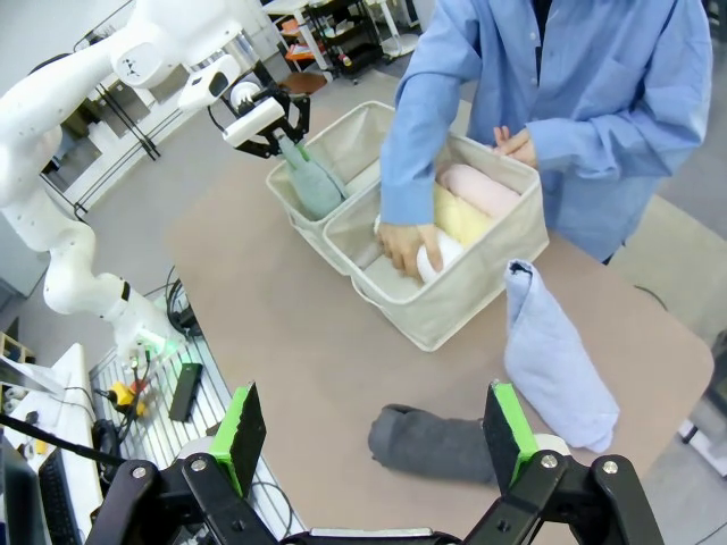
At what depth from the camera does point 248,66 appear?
455 mm

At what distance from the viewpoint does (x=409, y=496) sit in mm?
501

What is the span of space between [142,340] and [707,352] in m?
1.200

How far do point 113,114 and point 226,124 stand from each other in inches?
50.19

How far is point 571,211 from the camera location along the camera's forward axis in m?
0.655

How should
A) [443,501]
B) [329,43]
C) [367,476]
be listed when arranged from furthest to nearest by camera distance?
[329,43] > [367,476] > [443,501]

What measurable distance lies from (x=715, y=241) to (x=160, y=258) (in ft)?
10.543

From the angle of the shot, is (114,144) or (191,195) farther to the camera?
(114,144)

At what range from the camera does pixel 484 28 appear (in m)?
0.548

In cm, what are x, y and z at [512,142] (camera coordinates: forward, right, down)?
(56.3, 22.0, -20.8)

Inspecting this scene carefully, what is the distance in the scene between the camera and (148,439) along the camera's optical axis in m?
0.886

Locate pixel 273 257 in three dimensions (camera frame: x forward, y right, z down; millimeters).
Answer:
(849, -192, -53)

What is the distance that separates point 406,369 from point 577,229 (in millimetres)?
408

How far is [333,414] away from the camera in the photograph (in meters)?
0.609

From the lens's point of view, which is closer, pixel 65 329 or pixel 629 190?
pixel 629 190

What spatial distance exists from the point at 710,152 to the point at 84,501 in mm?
2972

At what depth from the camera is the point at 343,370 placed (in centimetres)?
64.5

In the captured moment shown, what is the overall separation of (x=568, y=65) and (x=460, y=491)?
1.979 ft

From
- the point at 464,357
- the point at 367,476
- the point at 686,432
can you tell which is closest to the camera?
the point at 367,476

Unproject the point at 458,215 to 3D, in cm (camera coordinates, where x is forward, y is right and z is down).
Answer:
(62.3, 14.5, -10.4)

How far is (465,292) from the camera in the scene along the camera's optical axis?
555mm

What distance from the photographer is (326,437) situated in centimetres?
59.1

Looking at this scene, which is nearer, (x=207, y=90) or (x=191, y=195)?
(x=207, y=90)
